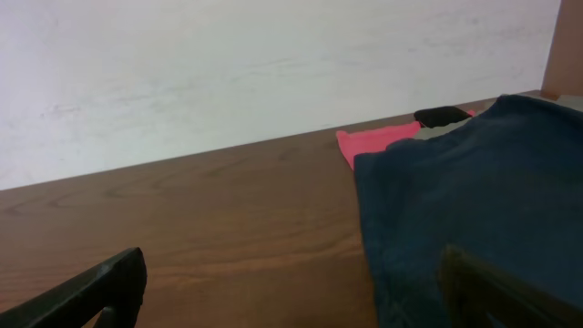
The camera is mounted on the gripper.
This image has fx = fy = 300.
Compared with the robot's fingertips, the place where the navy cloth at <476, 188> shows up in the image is higher.
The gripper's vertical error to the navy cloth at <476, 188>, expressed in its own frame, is 7.5 centimeters down.
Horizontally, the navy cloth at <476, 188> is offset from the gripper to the right.
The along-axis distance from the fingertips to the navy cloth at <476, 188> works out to 18.9 centimeters.
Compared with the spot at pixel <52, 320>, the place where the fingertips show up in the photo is higher.
